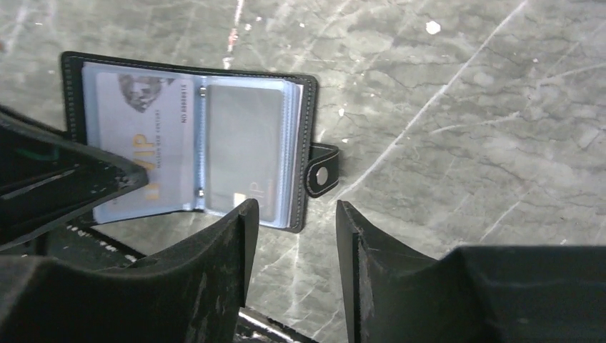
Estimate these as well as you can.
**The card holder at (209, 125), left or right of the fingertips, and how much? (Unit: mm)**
left 62 mm

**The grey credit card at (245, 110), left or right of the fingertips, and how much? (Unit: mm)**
left 35 mm

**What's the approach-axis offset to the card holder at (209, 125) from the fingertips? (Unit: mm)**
around 75 mm

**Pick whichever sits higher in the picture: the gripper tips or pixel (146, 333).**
the gripper tips

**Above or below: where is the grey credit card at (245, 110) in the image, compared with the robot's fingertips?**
above

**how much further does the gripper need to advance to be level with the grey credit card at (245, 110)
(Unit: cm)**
around 7.4 cm

